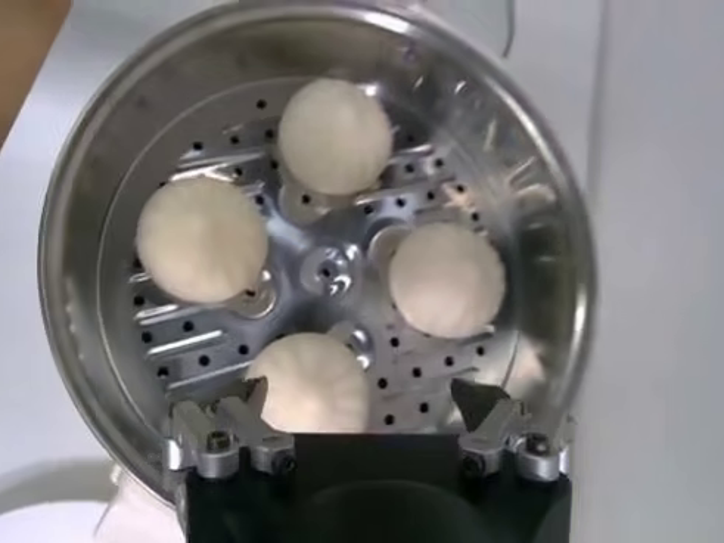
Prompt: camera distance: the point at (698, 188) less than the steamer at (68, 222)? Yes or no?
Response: no

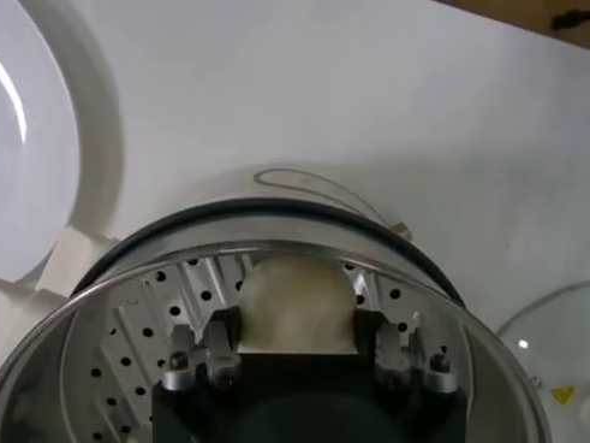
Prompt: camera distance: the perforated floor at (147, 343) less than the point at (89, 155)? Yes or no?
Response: yes

